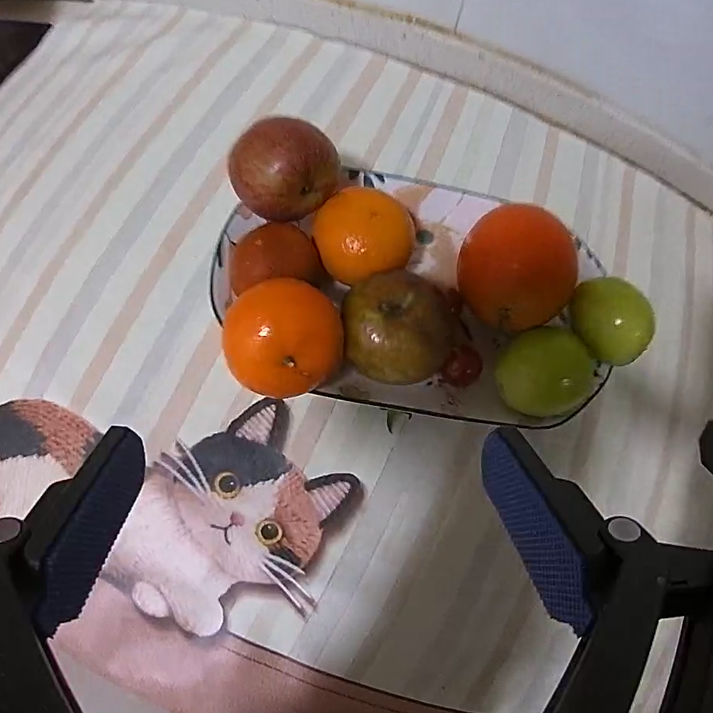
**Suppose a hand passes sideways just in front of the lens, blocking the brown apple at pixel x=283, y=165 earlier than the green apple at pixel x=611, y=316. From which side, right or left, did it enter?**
left

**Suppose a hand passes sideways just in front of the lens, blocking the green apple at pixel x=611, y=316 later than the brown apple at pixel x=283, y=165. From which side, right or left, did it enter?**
left

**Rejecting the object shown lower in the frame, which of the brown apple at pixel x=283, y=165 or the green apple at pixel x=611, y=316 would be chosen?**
the brown apple

